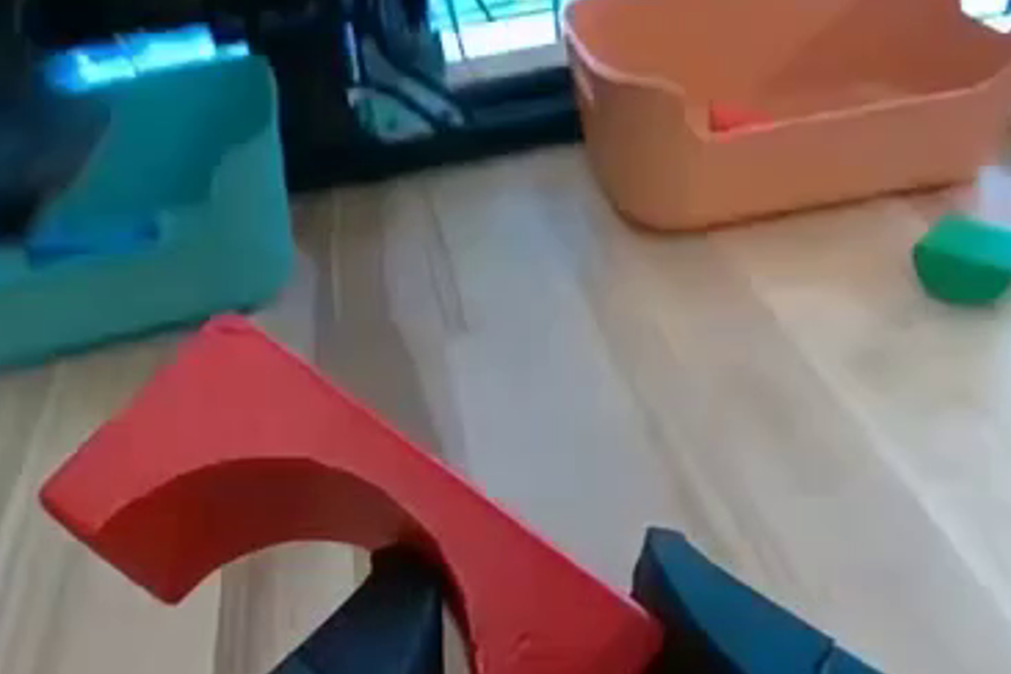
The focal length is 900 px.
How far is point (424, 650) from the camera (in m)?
0.078
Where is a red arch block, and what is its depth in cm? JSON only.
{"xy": [241, 462], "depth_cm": 9.4}
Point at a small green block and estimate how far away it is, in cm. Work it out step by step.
Pixel: (973, 255)
Endpoints: (963, 302), (985, 225)
Apparent size = √((985 − 963)² + (302 − 225)²) = 80 px
Actual size ≈ 3.2 cm
Distance from the camera = focal length × actual size / apparent size = 900 × 3.2 / 80 = 36.0 cm
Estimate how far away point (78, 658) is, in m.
0.277
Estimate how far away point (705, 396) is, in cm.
33.0
